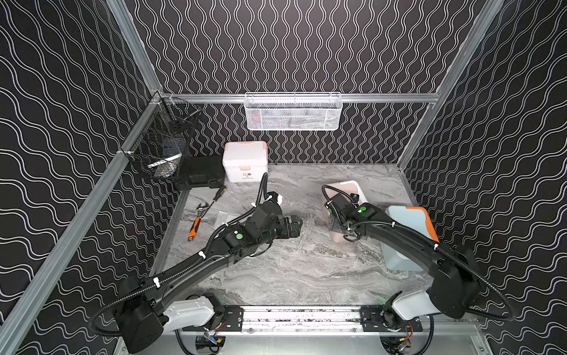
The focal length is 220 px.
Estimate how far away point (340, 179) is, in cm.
120.4
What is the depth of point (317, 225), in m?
0.995
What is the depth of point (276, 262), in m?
0.891
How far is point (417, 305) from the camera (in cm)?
56.3
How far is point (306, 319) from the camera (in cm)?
77.2
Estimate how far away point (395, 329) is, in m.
0.680
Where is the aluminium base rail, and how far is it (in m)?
(234, 319), 0.756 m
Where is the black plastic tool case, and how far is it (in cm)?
(192, 173), 110.6 cm
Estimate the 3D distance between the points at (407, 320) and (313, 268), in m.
0.346
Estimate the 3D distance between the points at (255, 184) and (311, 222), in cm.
35.6
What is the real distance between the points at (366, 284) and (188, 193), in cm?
90.9
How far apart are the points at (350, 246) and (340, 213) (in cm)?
35.3
